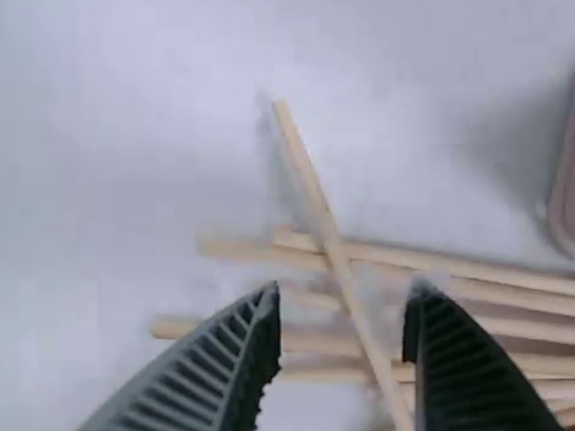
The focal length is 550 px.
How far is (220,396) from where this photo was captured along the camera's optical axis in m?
0.095

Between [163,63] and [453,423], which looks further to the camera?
[163,63]

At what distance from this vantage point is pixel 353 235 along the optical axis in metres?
0.178

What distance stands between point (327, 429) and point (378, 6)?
137 mm

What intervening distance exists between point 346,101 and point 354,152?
0.017 m

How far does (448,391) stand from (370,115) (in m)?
0.104

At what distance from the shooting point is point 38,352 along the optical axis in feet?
0.616

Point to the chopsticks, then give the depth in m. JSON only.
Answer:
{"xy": [508, 299], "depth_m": 0.173}

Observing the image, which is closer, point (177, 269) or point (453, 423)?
point (453, 423)

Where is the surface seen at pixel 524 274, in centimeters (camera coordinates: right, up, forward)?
(7.4, -1.9, 17.2)

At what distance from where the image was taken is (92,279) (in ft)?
0.609

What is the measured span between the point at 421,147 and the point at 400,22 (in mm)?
40

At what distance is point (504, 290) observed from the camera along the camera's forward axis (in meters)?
0.174

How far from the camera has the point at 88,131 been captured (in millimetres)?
184

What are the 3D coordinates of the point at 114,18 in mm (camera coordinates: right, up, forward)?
(-56, 64, 181)

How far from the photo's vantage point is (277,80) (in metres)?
0.178

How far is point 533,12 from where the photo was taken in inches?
6.75

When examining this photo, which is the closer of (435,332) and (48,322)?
(435,332)
